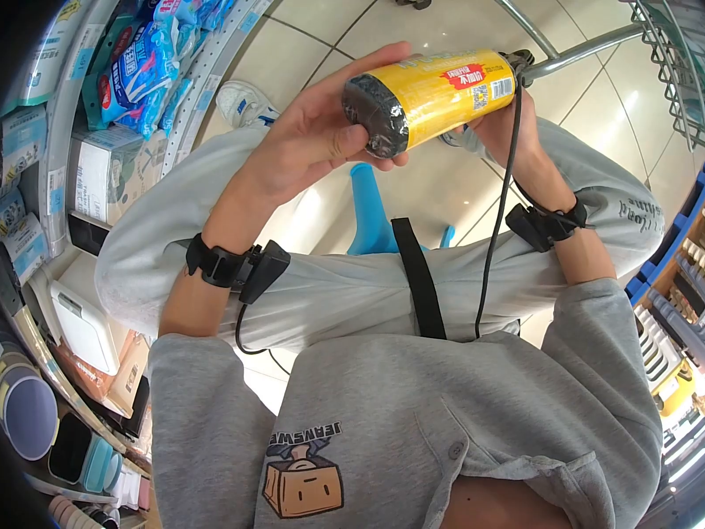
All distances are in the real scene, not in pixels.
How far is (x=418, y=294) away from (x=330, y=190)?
1.455 feet

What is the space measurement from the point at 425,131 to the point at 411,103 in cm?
2.3

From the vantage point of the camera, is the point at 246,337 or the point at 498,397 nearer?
the point at 498,397

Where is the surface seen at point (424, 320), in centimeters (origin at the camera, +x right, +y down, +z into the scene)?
(9.4, 7.4, 34.2)

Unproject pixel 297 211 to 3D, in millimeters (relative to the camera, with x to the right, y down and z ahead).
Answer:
(-152, -142, 722)

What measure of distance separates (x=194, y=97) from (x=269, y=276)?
443 millimetres

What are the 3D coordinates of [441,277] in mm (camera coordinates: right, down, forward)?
(119, 18, 350)

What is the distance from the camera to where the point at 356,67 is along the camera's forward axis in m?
0.146

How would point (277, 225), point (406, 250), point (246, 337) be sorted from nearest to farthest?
point (246, 337)
point (406, 250)
point (277, 225)

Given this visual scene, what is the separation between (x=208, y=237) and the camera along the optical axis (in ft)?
0.705

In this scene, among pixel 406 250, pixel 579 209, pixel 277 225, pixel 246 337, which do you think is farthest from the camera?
pixel 277 225

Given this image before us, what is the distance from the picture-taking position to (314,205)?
0.716 meters

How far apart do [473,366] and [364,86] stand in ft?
0.776

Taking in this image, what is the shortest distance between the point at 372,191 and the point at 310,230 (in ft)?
0.774

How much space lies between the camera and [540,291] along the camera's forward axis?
322 mm

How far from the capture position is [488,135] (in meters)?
0.236

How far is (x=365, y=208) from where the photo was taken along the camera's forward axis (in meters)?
0.564

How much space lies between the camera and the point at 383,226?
51.2cm

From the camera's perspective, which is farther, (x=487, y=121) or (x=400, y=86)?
(x=487, y=121)

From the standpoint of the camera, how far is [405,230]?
1.436 feet

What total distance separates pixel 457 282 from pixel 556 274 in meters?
0.150

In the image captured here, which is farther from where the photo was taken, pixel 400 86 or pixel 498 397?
pixel 498 397

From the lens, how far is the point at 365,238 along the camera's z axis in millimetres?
505
